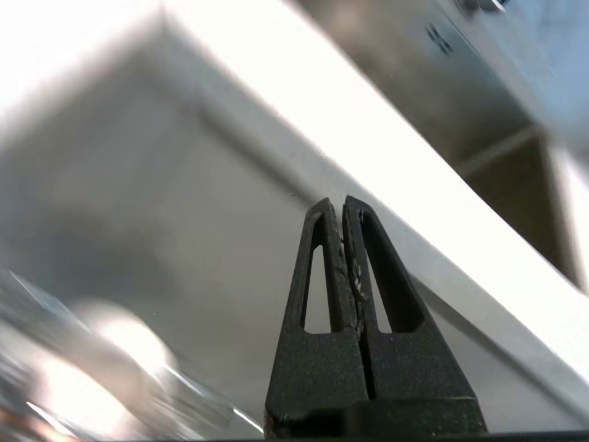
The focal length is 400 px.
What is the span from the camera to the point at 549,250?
485 millimetres

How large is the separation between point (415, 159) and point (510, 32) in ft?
1.737

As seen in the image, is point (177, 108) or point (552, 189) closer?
point (177, 108)

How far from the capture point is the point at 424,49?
621 mm

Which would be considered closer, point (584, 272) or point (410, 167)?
point (410, 167)

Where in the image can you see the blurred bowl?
(127, 344)

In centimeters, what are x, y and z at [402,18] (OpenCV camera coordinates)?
(16.2, -30.6, 59.9)

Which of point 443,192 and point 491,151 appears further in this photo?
point 491,151

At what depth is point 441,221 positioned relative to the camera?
12.88 inches

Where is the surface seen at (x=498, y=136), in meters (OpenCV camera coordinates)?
(0.357, -0.149, 0.685)

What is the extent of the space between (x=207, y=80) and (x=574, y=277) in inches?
17.54

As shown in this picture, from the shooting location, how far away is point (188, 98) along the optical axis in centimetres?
26.9

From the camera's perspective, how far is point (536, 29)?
67.7 cm

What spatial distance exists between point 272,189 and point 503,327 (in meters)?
0.243

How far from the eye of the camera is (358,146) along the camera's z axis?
0.302 m

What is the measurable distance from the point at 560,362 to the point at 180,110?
40.1cm

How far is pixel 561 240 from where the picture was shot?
48.3 cm

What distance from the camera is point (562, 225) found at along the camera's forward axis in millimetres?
496
